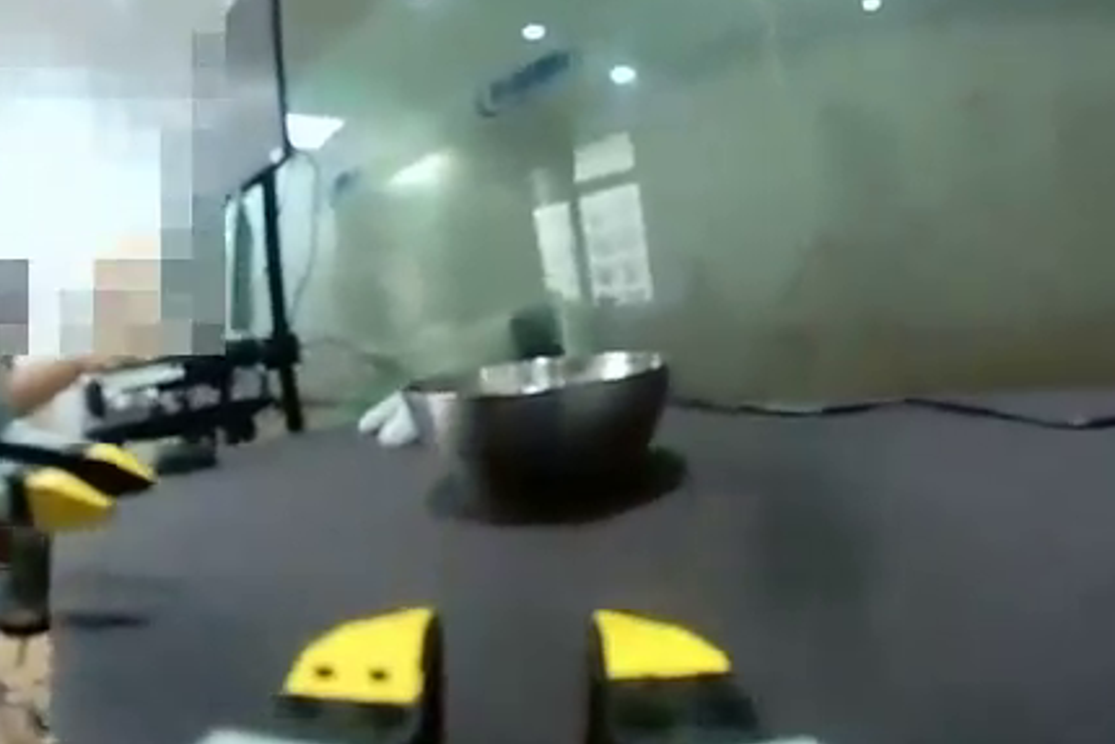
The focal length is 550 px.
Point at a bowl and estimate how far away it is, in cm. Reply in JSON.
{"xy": [556, 423], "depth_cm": 31.3}
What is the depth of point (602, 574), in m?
0.260
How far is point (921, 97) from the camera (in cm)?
40.8
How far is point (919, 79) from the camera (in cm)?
40.3
